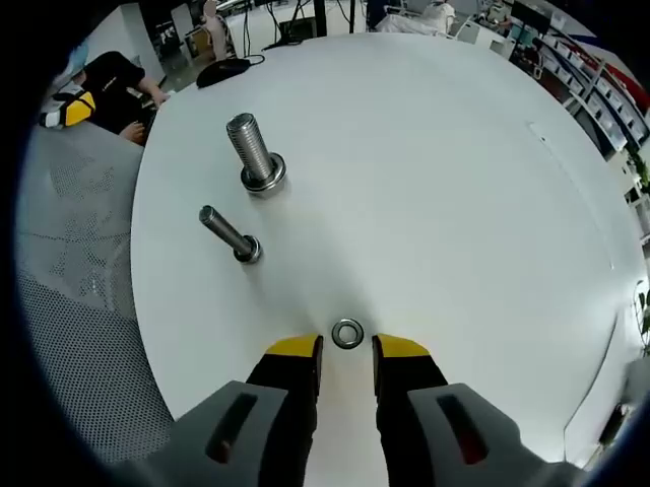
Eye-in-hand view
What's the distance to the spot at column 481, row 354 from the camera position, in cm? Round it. 11
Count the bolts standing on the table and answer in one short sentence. There are two bolts on the table.
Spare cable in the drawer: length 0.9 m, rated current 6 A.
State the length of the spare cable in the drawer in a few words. 0.9 m long
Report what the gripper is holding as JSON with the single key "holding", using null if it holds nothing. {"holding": null}
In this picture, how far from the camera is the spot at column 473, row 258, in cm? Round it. 14
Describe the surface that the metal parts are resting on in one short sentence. They are on a smooth white tabletop.
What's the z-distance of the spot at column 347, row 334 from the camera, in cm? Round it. 13
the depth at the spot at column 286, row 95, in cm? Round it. 22
